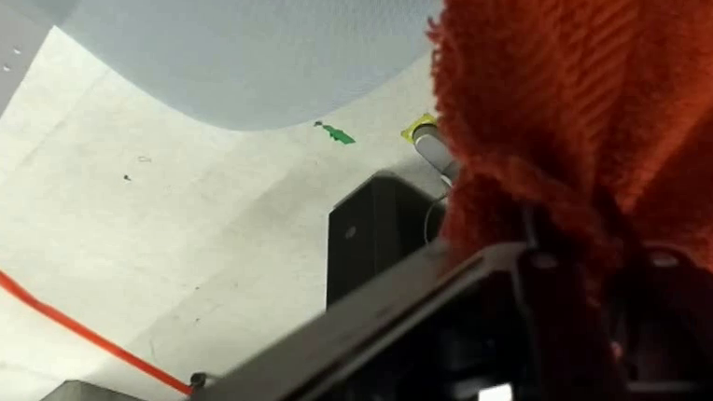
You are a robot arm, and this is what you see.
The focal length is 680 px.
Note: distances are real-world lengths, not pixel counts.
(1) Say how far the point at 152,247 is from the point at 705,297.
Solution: Around 163.5 cm, point to point.
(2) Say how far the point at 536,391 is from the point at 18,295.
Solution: Around 186.3 cm, point to point.
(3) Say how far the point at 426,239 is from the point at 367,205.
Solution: Around 14.4 cm, point to point.
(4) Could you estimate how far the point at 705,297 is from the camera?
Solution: Somewhere near 10.4 cm.
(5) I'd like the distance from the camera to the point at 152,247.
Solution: 165.3 cm or so.
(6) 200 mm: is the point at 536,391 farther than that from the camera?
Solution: No.
